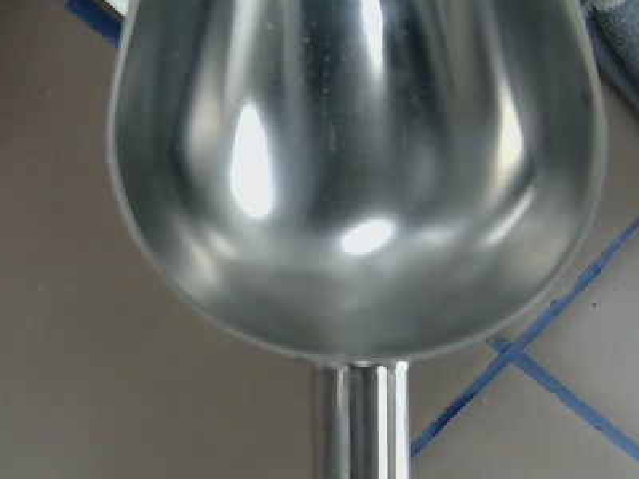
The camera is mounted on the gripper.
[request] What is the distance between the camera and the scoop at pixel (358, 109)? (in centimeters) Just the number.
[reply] 12.0
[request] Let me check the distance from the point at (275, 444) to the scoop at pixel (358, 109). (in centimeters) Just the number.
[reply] 36.9
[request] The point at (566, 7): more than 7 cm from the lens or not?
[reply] yes
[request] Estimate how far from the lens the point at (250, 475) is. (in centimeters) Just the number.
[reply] 46.0
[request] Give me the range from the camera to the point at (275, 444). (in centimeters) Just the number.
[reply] 45.5
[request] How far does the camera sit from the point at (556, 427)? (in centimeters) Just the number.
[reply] 51.7
